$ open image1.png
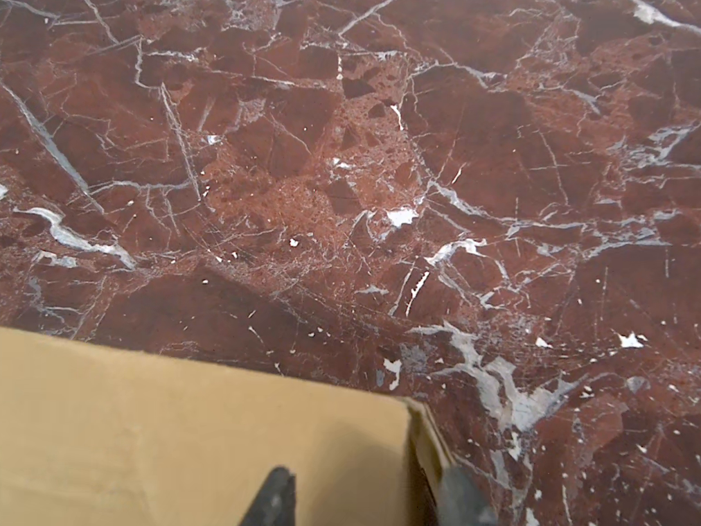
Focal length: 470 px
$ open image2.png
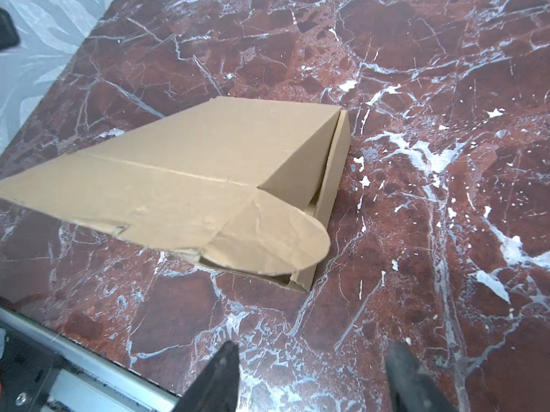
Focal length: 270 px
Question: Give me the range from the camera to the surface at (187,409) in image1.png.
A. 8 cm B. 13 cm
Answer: B

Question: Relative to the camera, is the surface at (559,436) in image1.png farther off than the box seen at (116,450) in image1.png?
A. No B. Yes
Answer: B

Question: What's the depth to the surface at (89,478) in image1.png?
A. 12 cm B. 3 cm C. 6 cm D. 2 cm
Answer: A

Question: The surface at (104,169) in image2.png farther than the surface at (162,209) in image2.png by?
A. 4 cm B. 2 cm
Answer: A

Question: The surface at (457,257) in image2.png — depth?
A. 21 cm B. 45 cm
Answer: A

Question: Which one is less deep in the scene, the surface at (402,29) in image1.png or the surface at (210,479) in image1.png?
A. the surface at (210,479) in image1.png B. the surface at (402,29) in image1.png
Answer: A

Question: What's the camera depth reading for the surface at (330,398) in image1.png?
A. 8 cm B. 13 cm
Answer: B

